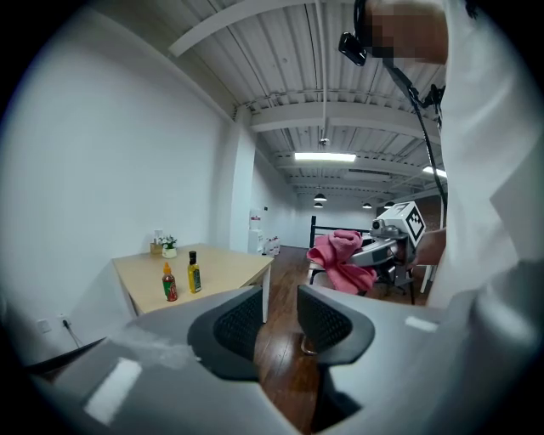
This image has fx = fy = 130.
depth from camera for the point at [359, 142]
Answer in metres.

2.23

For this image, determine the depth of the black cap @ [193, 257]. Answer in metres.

0.51

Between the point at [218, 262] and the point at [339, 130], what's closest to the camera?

point at [218, 262]

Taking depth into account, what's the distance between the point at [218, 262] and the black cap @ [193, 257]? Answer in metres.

0.40

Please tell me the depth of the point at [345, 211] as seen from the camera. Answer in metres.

4.64

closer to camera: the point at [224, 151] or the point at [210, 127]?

point at [210, 127]

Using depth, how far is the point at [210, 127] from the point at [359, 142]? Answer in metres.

2.86

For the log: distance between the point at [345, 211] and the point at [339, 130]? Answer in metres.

3.33

